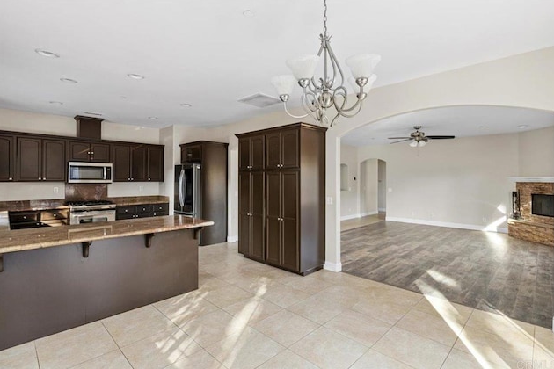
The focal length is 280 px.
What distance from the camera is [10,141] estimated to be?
4989mm

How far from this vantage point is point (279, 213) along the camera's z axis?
4509 mm

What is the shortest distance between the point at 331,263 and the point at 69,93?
15.8 feet

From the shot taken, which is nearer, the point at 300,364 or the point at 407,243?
the point at 300,364

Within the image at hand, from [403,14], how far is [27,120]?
6572 millimetres

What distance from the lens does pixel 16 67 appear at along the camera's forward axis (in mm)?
3281

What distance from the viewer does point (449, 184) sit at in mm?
8499

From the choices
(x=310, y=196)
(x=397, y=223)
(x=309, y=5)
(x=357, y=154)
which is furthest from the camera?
(x=357, y=154)

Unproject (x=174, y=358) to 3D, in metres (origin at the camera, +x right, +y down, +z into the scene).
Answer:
(-0.83, 1.41, 2.30)

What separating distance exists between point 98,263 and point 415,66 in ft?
13.5

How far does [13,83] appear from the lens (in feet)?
12.5

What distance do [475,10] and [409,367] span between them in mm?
2821

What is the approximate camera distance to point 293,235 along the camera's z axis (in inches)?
169

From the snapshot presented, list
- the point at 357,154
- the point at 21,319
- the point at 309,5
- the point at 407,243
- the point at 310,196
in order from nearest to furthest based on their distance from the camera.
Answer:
the point at 309,5 → the point at 21,319 → the point at 310,196 → the point at 407,243 → the point at 357,154

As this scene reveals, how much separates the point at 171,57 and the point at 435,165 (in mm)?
8384

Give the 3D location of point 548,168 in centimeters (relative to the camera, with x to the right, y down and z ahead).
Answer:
(652, -39, 678)

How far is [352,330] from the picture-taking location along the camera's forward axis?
8.95 feet

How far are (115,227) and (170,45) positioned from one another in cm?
206

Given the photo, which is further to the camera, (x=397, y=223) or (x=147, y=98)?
(x=397, y=223)

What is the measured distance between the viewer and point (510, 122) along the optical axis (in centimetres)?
613

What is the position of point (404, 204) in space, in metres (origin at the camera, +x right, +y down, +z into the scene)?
(4.31, 0.66, 9.53)

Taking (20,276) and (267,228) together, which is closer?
(20,276)

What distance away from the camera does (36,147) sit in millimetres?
5251
